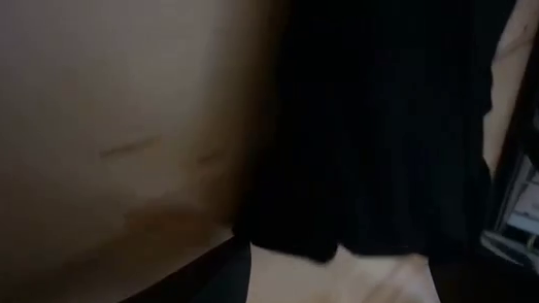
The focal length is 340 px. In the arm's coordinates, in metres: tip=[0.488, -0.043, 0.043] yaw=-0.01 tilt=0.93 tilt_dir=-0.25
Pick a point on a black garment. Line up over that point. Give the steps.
Black garment: at (372, 179)
Spot straight below the gripper: (326, 239)
Error right in the picture ≈ 0.022 m
Error up in the picture ≈ 0.014 m
Picture right, in the arm's axes = (cos(yaw), sin(yaw)) = (cos(-0.01), sin(-0.01)) = (1.000, -0.010)
Picture up, in the arm's axes = (-sin(yaw), cos(yaw)) = (0.010, 1.000)
Move = error right · picture right + error up · picture up = 0.022 · (1.000, -0.010) + 0.014 · (0.010, 1.000) = (0.022, 0.014) m
Goal = tip + move = (0.488, -0.043) + (0.022, 0.014) = (0.510, -0.029) m
Length of the move = √(0.022² + 0.014²) = 0.026 m
Lined up already (within 0.02 m)? 0.026 ≥ 0.02, so no
